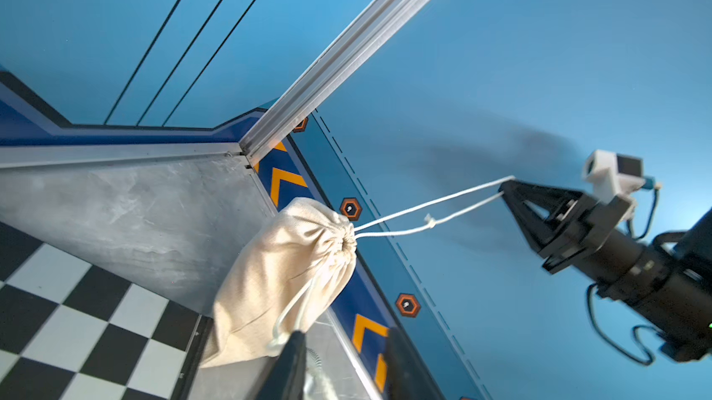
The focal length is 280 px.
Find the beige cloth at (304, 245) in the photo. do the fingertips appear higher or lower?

lower

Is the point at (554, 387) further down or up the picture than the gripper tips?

down

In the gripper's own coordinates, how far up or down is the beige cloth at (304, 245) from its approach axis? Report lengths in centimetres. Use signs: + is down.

8.9

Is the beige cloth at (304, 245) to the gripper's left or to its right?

left

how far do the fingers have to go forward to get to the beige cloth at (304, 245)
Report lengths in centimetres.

16.2

